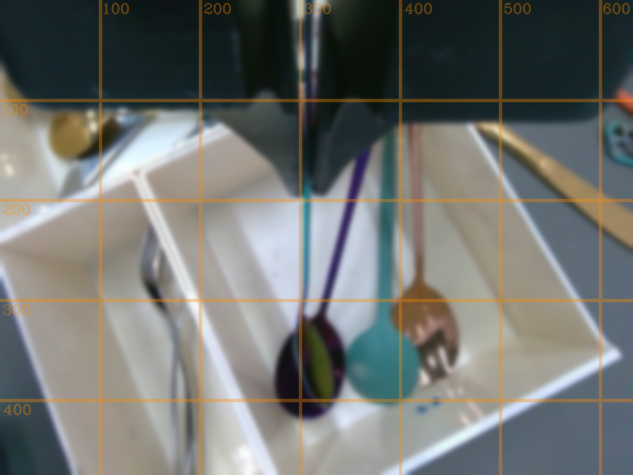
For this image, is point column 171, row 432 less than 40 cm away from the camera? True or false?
true
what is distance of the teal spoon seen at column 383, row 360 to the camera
21.2 cm or so.
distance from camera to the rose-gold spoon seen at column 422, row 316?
It's 21.8 cm away.
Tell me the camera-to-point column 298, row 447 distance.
It's 20.3 cm away.
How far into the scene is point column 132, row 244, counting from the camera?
The depth is 23.6 cm.
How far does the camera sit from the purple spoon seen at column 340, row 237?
It's 22.2 cm away.
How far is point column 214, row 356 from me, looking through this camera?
Looks like 16.4 cm.
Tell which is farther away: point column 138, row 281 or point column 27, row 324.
Point column 138, row 281 is further.
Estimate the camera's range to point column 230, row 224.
That's 24.1 cm.
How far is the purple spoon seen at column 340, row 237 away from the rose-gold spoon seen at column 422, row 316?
About 6.4 cm.
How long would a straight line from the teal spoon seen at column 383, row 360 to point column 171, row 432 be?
Estimated: 12.6 cm.
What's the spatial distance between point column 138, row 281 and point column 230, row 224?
About 6.6 cm apart.
